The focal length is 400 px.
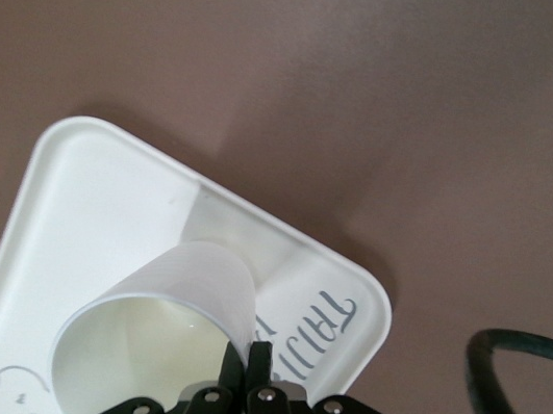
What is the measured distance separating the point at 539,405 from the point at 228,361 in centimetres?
20.6

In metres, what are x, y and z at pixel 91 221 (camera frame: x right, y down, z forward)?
(-0.110, 0.008, 0.237)

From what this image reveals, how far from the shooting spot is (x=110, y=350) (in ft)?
0.564

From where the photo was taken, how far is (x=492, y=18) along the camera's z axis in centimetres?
19.2

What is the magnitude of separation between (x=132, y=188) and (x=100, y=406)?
11.6 centimetres

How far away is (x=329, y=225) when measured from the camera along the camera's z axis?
0.224 meters

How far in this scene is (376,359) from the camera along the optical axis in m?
0.240

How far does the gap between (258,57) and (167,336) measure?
0.494 ft

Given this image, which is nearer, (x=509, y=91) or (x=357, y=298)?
(x=509, y=91)

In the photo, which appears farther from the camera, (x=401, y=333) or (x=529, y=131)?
(x=401, y=333)

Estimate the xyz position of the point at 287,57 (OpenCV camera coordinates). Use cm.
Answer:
(0.6, -7.6, 20.7)

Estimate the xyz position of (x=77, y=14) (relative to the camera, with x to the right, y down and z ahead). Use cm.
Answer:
(-10.6, -10.3, 21.5)

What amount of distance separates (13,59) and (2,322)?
16.7cm

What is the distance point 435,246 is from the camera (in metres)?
0.220

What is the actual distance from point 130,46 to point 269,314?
0.168 metres

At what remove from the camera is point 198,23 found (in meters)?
0.208

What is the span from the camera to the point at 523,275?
0.218 m

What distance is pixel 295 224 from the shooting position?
0.226 m

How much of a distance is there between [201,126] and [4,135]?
0.120m

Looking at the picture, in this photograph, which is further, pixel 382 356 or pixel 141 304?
pixel 382 356

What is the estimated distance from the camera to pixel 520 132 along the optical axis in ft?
0.663
